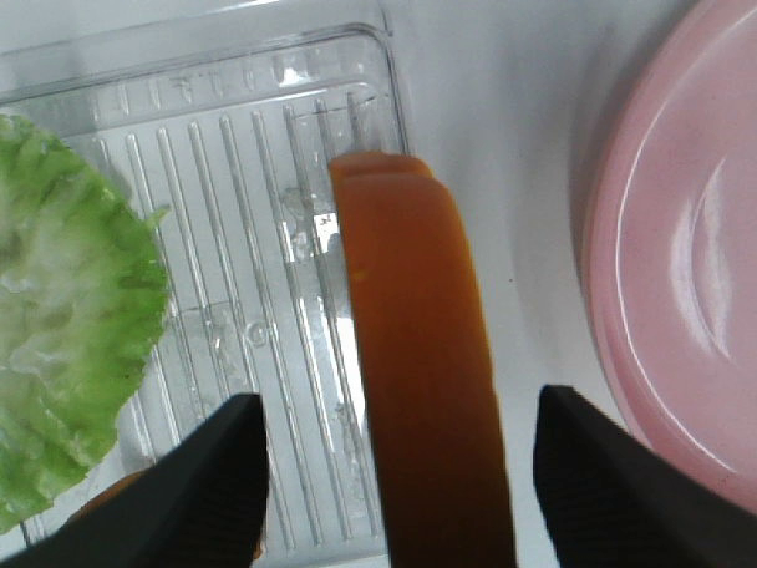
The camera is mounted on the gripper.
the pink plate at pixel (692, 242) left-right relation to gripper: right
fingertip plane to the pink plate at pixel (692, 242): 97mm
